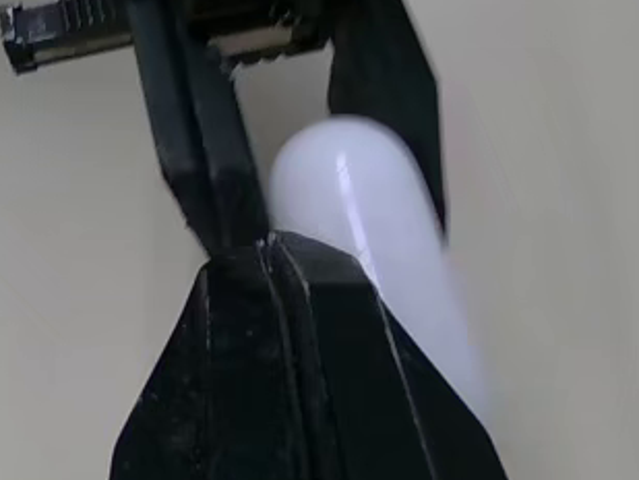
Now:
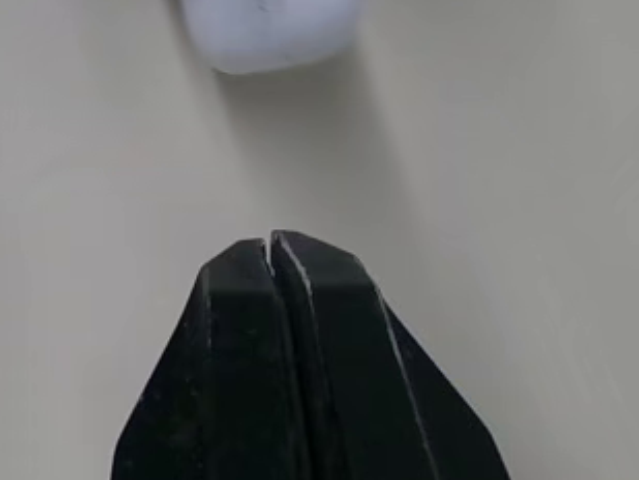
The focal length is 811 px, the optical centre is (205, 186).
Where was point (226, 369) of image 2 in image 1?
on the gripper
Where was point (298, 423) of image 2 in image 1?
on the gripper
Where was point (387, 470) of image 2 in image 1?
on the gripper
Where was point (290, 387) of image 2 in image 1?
on the gripper
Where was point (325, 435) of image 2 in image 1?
on the gripper
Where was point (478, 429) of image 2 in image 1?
on the gripper
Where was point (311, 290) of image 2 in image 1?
on the gripper
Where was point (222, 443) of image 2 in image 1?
on the gripper
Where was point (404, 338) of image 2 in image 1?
on the gripper
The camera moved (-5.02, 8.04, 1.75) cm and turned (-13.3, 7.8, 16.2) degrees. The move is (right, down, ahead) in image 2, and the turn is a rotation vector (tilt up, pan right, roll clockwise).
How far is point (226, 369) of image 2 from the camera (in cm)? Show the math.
Match in image 1: it moves with the camera, so can't triangulate
Depth by eye: about 6.8 cm
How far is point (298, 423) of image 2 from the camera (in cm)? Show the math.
Match in image 1: it moves with the camera, so can't triangulate
Depth by eye: about 6.6 cm
